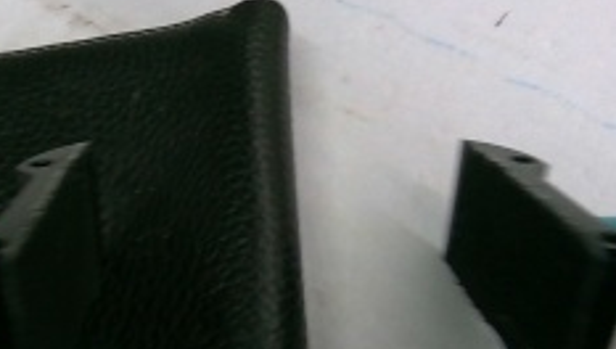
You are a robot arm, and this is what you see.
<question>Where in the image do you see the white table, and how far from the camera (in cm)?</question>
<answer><516, 19>, 13.3 cm</answer>
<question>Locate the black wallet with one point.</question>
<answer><159, 165></answer>
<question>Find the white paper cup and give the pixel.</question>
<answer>This photo doesn't show any white paper cup.</answer>
